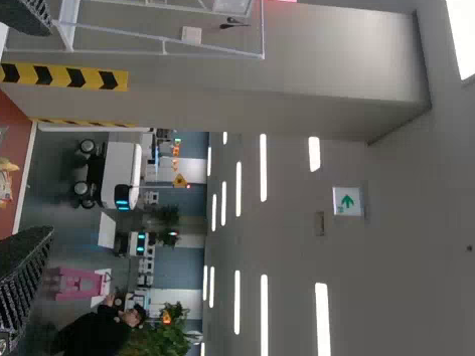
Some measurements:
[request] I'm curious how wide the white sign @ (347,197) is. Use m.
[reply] Somewhere near 0.23 metres.
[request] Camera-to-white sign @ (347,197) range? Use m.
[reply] Approximately 3.23 metres.
